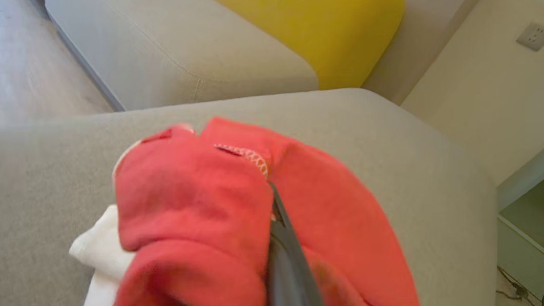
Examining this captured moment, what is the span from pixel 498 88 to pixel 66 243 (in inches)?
50.26

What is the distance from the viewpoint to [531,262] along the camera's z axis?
915 millimetres

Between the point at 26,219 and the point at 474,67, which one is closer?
the point at 26,219

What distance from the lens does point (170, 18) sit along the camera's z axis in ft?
2.30

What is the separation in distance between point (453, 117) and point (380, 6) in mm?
556

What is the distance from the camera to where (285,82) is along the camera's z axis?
2.231ft

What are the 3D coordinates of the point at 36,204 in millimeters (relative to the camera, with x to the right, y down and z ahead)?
(-185, 41, 183)

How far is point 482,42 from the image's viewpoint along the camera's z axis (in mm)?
928

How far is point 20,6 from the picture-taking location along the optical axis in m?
1.17

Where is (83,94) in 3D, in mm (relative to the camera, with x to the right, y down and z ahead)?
(-678, -212, 849)

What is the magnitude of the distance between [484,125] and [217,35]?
3.380 feet

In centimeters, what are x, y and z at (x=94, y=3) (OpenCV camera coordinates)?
(-55.0, -46.5, 72.2)

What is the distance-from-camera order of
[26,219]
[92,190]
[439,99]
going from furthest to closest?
[439,99] → [92,190] → [26,219]

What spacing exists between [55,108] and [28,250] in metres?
0.83

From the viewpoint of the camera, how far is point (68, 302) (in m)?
0.14

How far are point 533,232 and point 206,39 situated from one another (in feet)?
4.15

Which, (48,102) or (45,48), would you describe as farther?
(45,48)

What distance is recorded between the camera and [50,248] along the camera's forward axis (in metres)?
0.16

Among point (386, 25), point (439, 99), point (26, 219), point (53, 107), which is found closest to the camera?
point (26, 219)

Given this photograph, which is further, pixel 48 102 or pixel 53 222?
pixel 48 102

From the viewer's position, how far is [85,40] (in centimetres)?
79.0

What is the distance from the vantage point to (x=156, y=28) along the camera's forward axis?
0.62m

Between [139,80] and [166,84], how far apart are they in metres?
0.14
